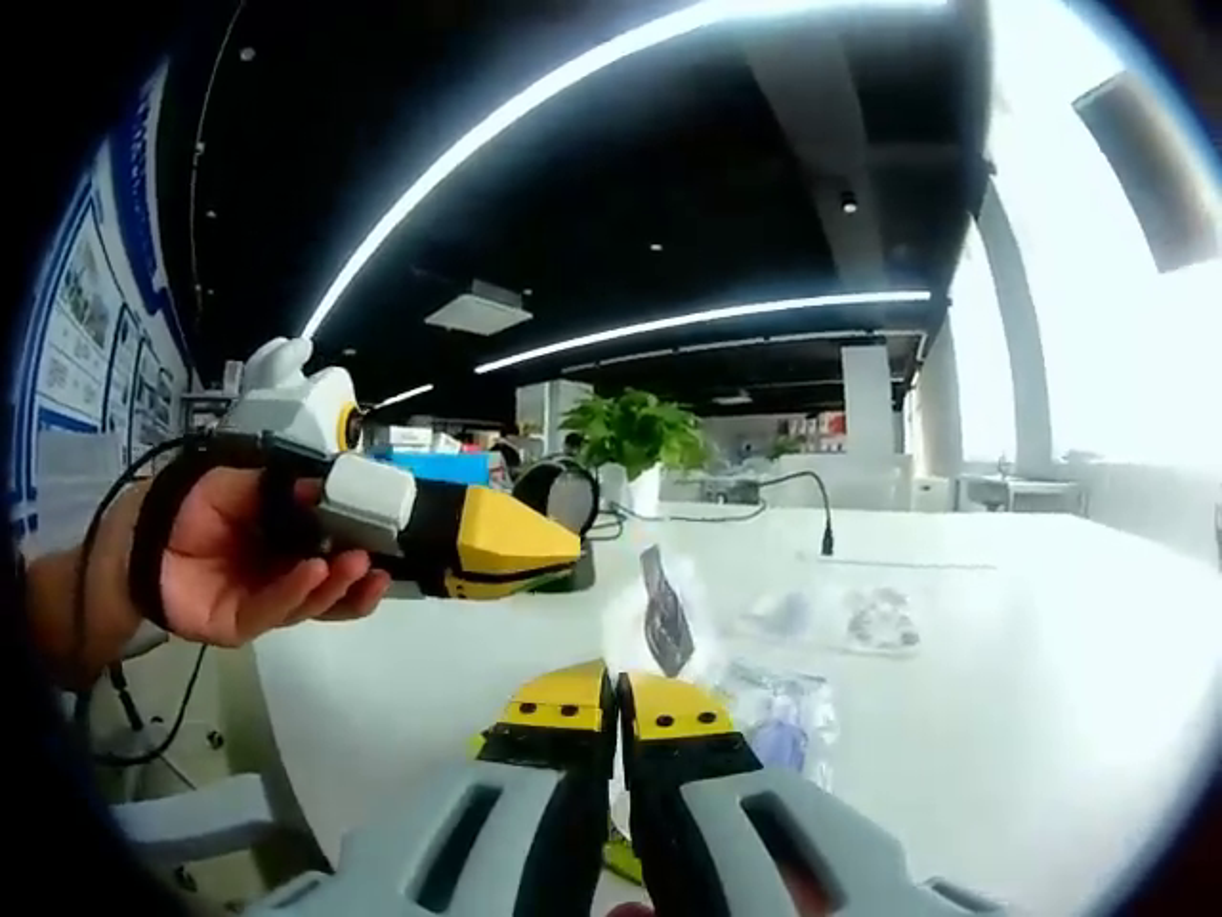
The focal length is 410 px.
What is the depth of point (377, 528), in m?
0.120
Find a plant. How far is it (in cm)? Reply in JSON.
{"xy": [634, 430], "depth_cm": 93.0}
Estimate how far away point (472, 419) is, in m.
5.547
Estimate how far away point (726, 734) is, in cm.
7.1
